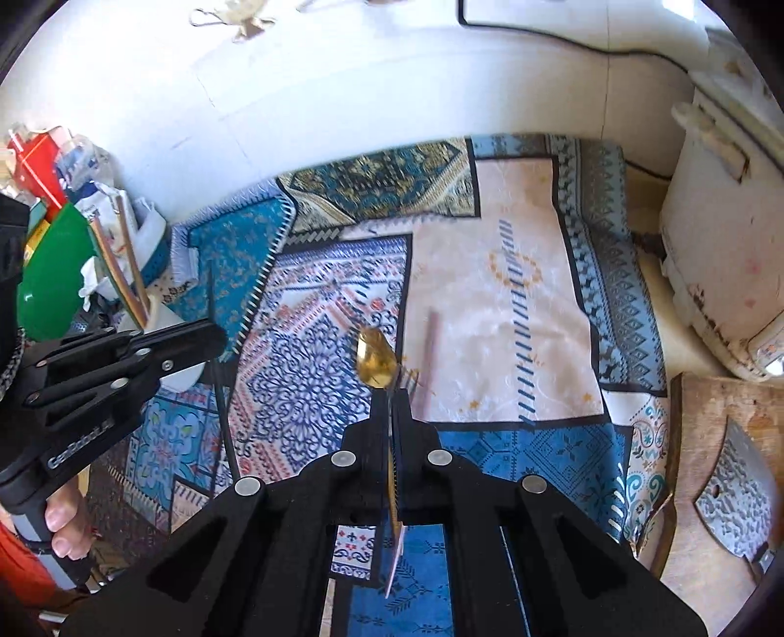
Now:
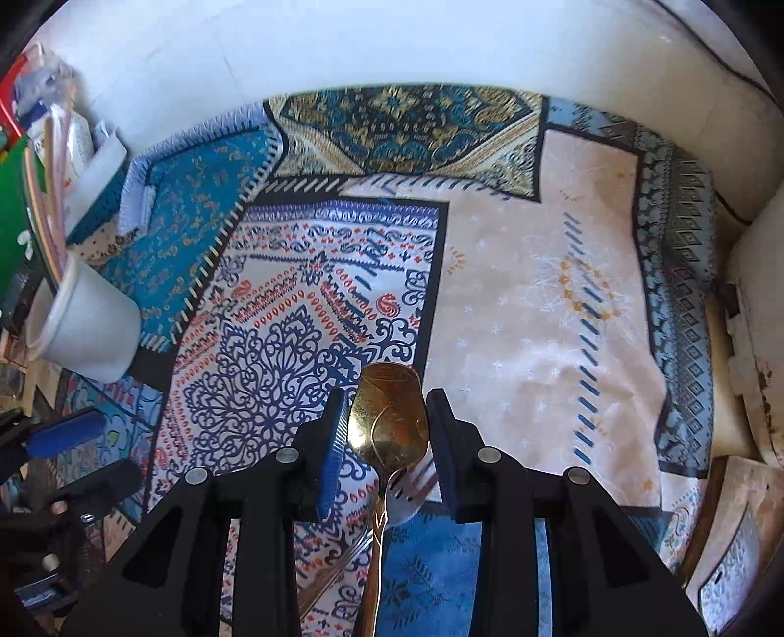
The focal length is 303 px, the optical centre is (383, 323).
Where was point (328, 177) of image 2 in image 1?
[331, 228]
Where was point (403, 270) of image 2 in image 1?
[386, 281]
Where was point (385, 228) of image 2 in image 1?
[372, 257]
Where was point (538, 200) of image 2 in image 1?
[478, 215]
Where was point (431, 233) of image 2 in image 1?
[403, 255]
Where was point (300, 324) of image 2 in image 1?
[324, 325]
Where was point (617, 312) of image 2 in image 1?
[536, 279]
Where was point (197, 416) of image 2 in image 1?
[258, 396]
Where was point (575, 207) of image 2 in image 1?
[509, 213]
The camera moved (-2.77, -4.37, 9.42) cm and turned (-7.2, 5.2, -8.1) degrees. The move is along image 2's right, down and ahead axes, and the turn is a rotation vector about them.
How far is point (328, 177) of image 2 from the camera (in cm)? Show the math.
Same point in image 1: (331, 228)
Lens distortion: too large to triangulate
Depth by eye ≈ 23.4 cm
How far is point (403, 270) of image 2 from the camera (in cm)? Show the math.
Same point in image 1: (386, 281)
Lens distortion: small
With the camera's turn undone = (386, 281) rotated by (7.2, -5.2, 8.1) degrees = (367, 240)
Parallax in x = 367 - 403 = -36 px
Pixels from centre = 367 - 383 = -16 px
Depth = (focal length · move right - pixels from centre · move ahead) / parallax = (303 · (-2.77) - (-16) · 9.42) / (-36) = (-839.31 - (-150.72)) / (-36) = -688.59 / (-36) = 19.1 cm
